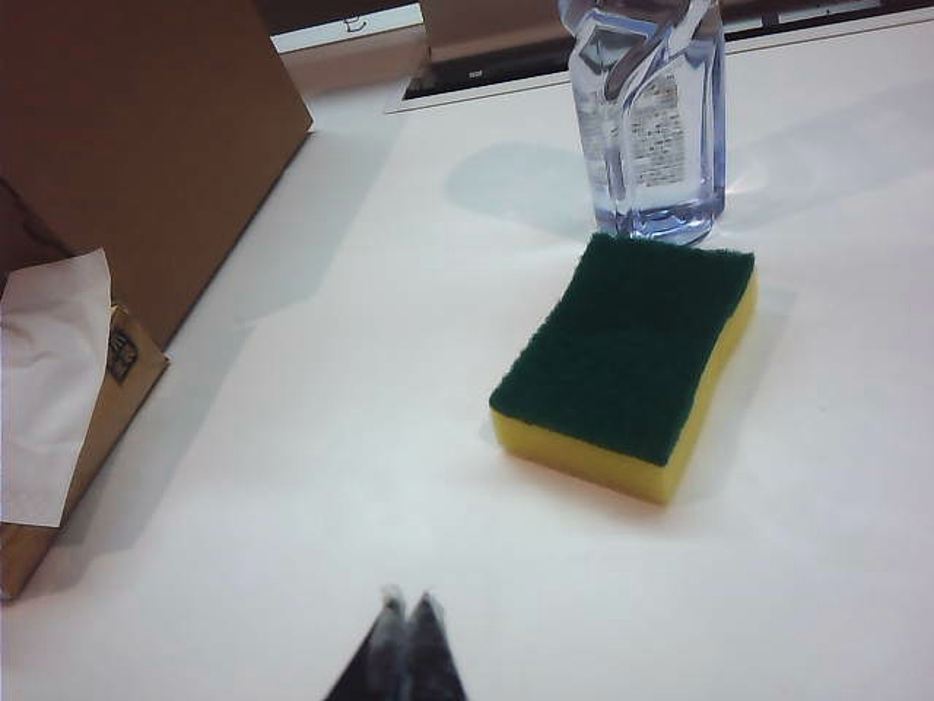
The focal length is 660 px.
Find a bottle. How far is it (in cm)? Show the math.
Pixel: (650, 119)
Opposite edges: (578, 122), (724, 122)
Size in pixels = 724 - 578 = 146 px
Actual size ~ 6.1 cm
Depth = focal length * actual size / size in pixels = 660 * 6.1 / 146 = 27.6 cm
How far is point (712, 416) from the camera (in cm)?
25.1
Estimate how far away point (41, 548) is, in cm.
29.1
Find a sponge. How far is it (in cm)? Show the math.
Pixel: (628, 358)
Opposite edges: (545, 317), (716, 390)
Size in pixels = sqrt((716 - 545)**2 + (390 - 317)**2) = 186 px
Actual size ~ 7.0 cm
Depth = focal length * actual size / size in pixels = 660 * 7.0 / 186 = 24.8 cm
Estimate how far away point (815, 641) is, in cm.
19.2
